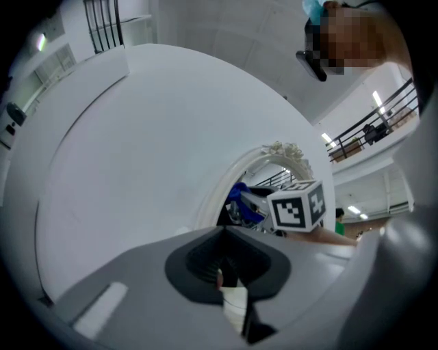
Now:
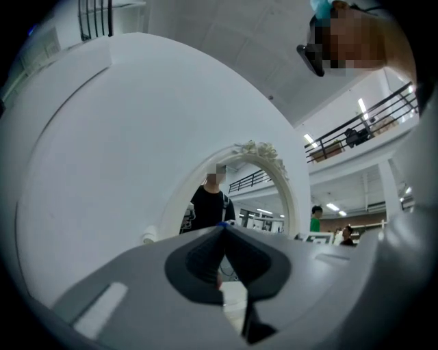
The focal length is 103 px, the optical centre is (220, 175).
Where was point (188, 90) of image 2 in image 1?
[210, 95]
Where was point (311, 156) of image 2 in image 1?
[330, 156]
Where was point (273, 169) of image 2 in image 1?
[299, 170]
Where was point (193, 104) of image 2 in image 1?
[216, 108]
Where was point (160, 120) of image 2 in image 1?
[187, 124]
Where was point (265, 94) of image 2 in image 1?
[281, 95]
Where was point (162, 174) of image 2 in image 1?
[194, 176]
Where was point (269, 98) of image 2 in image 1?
[286, 98]
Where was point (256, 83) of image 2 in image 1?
[269, 84]
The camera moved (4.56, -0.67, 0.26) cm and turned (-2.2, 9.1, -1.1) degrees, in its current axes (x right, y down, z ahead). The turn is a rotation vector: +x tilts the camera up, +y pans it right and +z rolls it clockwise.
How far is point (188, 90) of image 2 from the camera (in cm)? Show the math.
Same point in image 1: (210, 95)
Lens distortion: too large to triangulate
Depth ≈ 42.6 cm
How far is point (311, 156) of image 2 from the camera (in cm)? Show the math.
Same point in image 1: (330, 156)
Lens distortion: too large to triangulate
Depth ≈ 240.5 cm
